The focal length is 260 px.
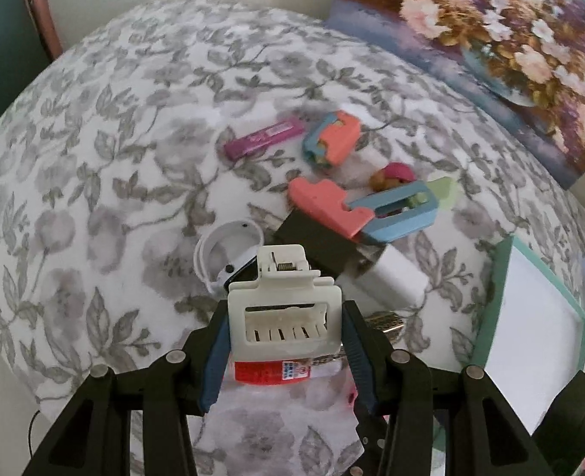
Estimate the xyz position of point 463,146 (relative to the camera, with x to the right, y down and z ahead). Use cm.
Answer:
(23.0, -12.2, 28.5)

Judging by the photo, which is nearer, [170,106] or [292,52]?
[170,106]

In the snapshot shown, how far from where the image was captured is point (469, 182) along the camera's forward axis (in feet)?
0.861

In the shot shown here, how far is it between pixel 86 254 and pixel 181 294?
4.03 inches

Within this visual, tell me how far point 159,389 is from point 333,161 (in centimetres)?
21.0

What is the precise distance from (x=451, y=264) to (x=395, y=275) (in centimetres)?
10.0

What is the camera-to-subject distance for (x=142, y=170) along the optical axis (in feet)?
0.711

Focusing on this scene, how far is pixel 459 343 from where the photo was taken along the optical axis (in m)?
0.198

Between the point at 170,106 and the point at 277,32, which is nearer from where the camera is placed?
the point at 170,106

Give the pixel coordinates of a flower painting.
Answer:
(501, 30)

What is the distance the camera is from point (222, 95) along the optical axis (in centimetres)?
26.0

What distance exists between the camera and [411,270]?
0.566 feet

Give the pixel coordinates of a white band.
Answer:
[222, 254]

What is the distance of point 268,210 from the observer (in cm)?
21.8

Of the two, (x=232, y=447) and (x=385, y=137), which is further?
(x=385, y=137)

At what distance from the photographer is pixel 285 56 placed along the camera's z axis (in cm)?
30.5

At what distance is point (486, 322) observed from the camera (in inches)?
7.67

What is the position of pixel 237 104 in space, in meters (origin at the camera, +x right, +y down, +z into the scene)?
(-0.056, -0.140, 0.247)

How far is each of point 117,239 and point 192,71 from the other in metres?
0.235
